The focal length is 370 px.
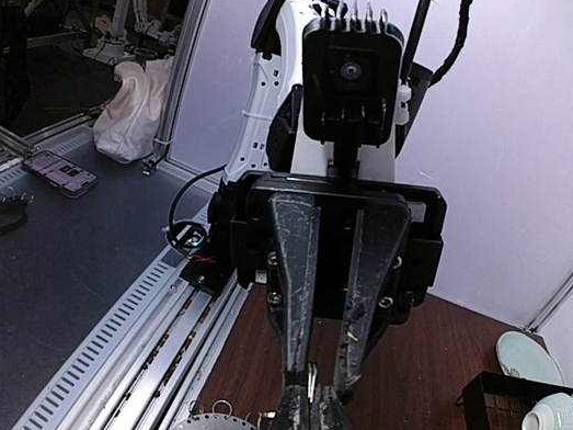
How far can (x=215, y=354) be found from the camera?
0.47m

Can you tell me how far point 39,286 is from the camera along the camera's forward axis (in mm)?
432

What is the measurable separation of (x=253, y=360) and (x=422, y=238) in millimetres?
380

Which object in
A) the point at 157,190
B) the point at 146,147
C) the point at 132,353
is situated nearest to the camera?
the point at 132,353

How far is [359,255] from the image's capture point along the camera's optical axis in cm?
13.0

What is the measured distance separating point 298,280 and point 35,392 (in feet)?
1.28

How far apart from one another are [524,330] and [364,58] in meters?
0.92

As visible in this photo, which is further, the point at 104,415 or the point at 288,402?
the point at 104,415

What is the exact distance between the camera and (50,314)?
0.41m

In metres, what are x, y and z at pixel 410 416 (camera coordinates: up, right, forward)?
(-0.295, 0.177, 0.467)

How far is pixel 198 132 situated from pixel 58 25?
3.95 metres

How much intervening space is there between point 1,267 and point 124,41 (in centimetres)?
105.7

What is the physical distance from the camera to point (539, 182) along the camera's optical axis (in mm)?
639

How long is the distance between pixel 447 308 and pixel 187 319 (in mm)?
526

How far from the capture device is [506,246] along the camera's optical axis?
2.365 ft

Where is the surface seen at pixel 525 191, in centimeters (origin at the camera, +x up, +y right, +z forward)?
(4.5, 49.2, 65.6)

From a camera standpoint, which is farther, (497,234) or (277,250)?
(497,234)

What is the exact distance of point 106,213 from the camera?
606 mm

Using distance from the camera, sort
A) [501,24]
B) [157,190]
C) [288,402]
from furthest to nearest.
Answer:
[157,190] > [501,24] > [288,402]

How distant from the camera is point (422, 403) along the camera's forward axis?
493 mm

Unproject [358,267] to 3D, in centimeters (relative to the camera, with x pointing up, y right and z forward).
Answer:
(-1.8, 2.5, 12.6)

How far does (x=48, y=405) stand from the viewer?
316mm

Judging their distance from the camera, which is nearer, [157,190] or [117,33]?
[157,190]
